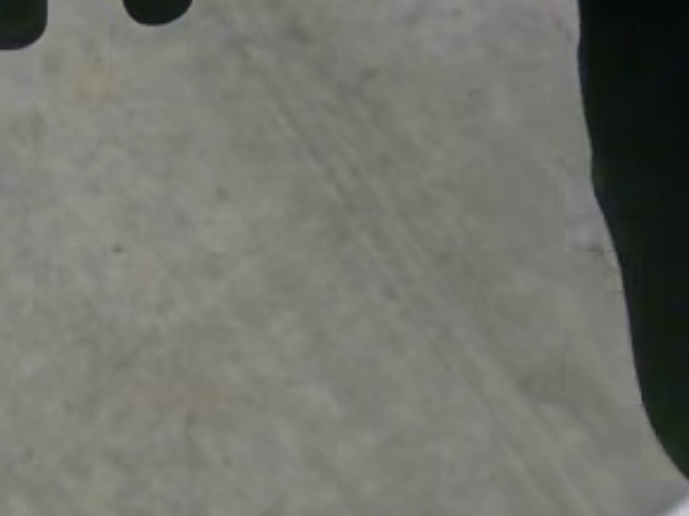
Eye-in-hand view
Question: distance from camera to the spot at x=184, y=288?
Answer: 53.9 cm from the camera.

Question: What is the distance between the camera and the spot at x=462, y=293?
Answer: Looks like 57.8 cm.

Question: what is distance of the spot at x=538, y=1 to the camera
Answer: 61.9 cm from the camera.

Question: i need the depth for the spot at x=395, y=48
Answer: The spot at x=395, y=48 sits about 59.3 cm away.

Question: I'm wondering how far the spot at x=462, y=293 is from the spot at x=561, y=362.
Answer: Estimated: 7.4 cm.

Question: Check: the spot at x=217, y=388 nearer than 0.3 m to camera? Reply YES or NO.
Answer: NO

